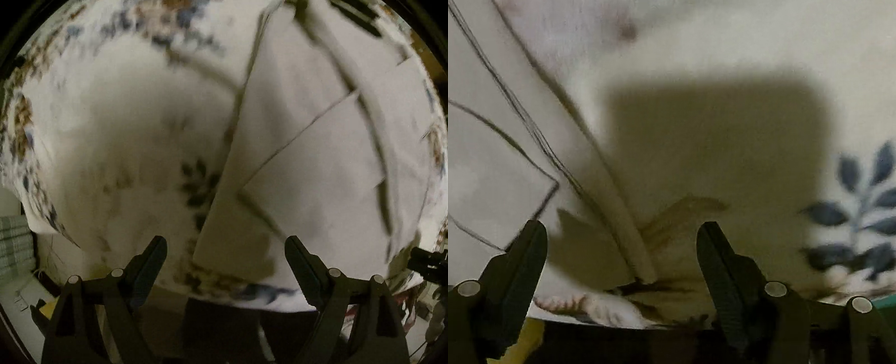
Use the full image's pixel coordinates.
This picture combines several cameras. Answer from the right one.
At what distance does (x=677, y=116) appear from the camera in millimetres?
139

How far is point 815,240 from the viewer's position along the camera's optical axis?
159 millimetres

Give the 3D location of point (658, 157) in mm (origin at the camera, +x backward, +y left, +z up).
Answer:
(-151, 6, 12)

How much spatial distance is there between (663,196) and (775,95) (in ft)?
0.25

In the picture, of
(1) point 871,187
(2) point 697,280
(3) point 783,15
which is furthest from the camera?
(2) point 697,280

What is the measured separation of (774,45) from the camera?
0.12 meters

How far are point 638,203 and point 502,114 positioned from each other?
86 millimetres

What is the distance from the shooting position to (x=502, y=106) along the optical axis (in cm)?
14.0

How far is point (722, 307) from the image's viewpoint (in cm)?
9.1

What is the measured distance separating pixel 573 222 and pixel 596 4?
119 millimetres

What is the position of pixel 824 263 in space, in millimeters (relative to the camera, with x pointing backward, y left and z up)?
(-165, -91, -49)

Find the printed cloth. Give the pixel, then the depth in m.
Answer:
[801, 5], 0.104 m

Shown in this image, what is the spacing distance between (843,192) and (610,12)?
5.46 inches

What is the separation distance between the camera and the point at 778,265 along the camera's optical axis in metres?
0.17

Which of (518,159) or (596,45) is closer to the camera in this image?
(596,45)

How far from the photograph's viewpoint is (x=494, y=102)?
0.14 meters

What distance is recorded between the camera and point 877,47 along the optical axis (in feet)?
0.35

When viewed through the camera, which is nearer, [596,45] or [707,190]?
[596,45]
